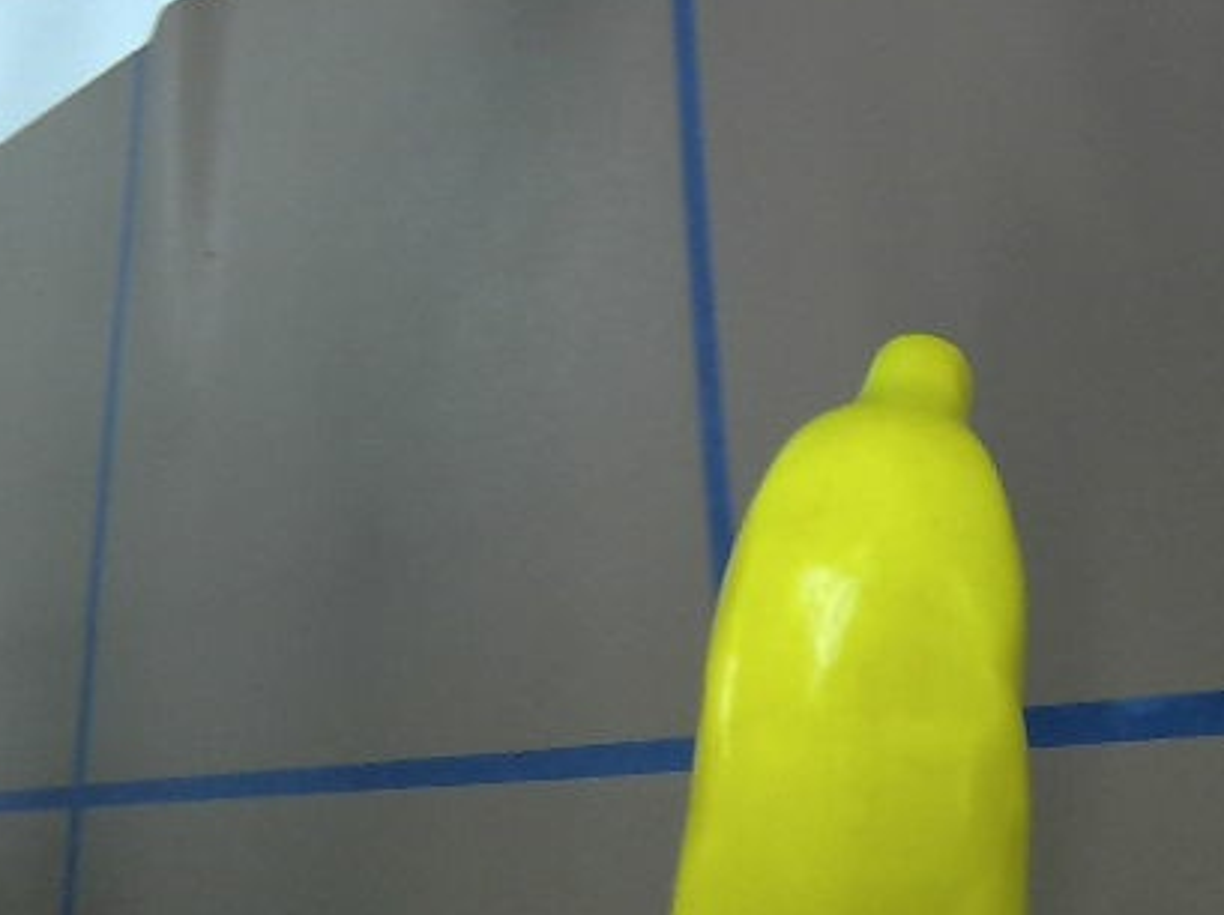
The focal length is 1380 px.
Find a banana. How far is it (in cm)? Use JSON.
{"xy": [854, 859], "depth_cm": 12.9}
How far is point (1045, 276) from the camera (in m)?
0.369
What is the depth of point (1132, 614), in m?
0.336
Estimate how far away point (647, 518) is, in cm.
43.3
